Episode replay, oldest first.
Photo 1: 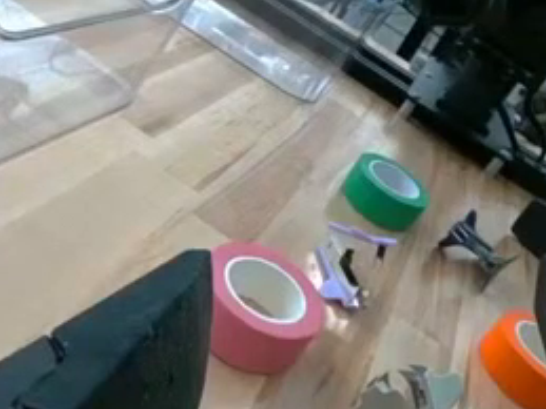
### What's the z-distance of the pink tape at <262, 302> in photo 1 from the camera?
Roughly 0.330 m.

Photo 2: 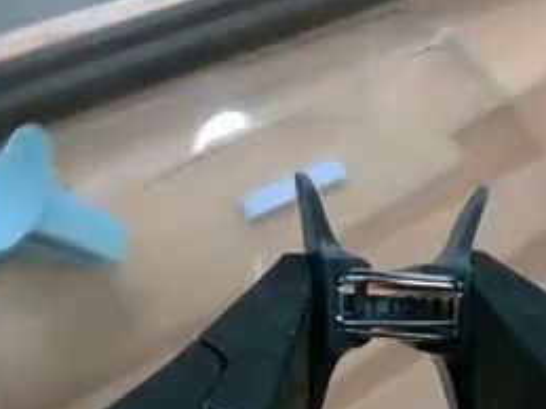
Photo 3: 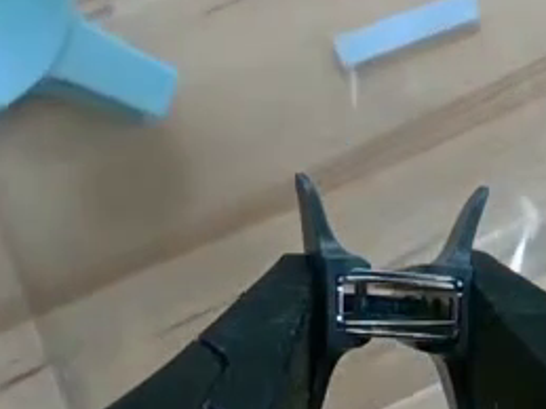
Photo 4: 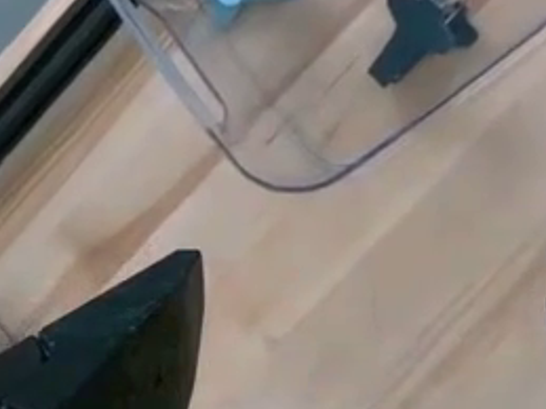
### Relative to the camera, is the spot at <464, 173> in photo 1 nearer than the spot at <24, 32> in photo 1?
No.

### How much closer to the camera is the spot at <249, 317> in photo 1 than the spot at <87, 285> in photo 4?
0.079 m.

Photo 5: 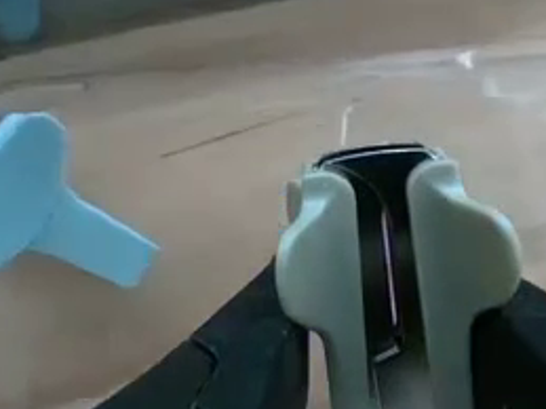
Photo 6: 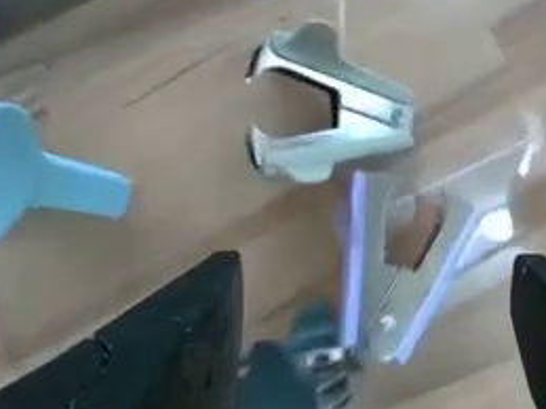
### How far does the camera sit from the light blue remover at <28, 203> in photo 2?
Roughly 0.197 m.

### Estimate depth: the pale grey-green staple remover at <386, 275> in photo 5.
Roughly 0.090 m.

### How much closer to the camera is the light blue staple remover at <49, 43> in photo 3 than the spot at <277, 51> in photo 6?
0.081 m.

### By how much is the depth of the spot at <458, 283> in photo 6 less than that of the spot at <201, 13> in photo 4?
0.140 m.

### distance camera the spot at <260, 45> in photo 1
Roughly 0.664 m.

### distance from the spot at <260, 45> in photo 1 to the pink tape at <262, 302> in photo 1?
Roughly 0.390 m.

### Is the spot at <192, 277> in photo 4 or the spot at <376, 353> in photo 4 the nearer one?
The spot at <192, 277> in photo 4.

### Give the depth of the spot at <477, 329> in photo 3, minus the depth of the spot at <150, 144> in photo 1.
-0.343 m.

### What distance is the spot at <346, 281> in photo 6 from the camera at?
Roughly 0.203 m.

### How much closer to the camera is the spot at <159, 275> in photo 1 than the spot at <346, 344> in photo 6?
0.105 m.

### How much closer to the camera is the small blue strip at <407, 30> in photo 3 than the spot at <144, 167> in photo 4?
0.189 m.

